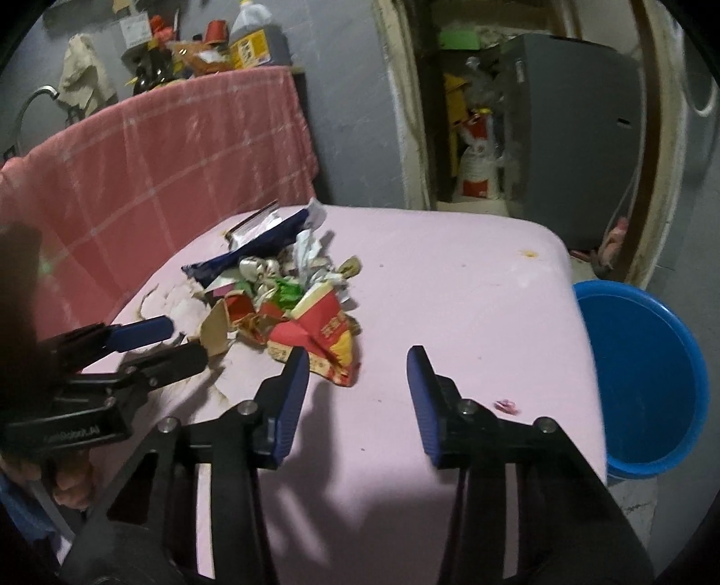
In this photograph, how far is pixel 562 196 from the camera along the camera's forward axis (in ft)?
2.518

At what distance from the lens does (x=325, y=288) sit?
13.9 centimetres

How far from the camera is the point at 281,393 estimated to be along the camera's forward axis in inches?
3.33

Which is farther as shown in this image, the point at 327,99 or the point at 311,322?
the point at 327,99

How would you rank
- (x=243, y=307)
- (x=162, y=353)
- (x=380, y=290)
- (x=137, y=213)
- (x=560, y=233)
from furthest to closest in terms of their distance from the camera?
1. (x=560, y=233)
2. (x=137, y=213)
3. (x=380, y=290)
4. (x=243, y=307)
5. (x=162, y=353)

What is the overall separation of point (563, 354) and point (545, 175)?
943 millimetres

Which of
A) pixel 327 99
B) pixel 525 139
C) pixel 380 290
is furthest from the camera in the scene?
pixel 525 139

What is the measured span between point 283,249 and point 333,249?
50mm

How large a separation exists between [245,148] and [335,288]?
390 millimetres

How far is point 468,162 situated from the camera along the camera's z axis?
131.2 centimetres

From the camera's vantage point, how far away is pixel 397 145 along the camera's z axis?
589mm

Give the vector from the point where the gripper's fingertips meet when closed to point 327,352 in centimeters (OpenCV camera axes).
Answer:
(-1.5, -0.2, 0.9)

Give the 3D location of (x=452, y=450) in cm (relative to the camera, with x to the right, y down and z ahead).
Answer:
(2.6, 4.3, 6.1)

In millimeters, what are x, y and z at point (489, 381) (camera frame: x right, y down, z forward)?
(68, 48, 122)

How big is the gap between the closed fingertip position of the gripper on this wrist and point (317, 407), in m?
0.032

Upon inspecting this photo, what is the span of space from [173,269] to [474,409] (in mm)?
338

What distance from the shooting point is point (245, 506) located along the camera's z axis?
0.041 m

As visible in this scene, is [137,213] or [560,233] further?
[560,233]

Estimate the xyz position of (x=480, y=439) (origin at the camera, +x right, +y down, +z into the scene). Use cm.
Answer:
(3.4, 4.2, 6.1)

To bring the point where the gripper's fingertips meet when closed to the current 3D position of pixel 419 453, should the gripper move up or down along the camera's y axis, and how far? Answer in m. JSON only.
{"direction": "down", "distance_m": 0.037}

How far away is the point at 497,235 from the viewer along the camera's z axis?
0.728 ft

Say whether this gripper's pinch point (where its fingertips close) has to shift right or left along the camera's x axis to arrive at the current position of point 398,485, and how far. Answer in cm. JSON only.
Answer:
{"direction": "right", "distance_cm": 1.7}

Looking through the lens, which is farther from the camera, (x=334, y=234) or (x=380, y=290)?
(x=334, y=234)

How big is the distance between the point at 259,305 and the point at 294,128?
1.677ft

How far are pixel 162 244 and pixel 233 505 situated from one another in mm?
398

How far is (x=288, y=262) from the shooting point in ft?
0.768

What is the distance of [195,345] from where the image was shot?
0.134 m
